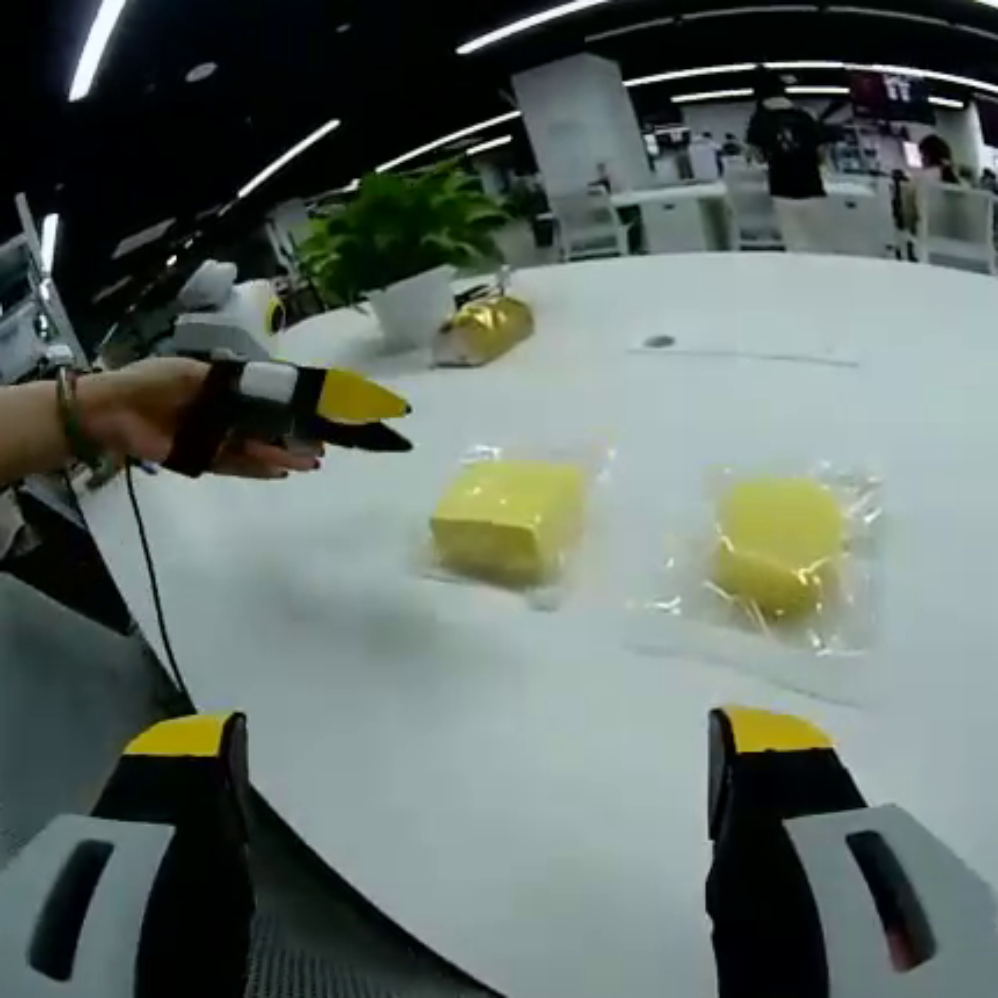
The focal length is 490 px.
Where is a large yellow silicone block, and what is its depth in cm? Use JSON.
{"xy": [507, 521], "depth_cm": 29.5}
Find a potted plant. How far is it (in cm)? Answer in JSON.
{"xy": [388, 249], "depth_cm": 71.2}
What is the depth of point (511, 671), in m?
0.256
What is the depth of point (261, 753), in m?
0.252
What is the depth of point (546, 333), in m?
0.709
